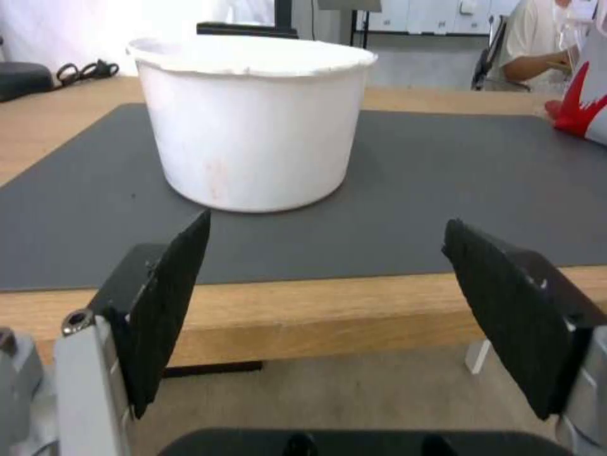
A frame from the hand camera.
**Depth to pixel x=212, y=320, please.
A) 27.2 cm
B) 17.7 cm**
B

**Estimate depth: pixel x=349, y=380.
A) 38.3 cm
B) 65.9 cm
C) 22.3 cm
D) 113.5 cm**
D

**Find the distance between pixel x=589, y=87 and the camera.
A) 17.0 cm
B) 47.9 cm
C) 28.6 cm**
B

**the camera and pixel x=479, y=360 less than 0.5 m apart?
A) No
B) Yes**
A

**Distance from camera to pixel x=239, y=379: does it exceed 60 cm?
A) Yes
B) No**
A

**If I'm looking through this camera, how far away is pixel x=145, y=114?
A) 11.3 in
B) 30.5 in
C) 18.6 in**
C

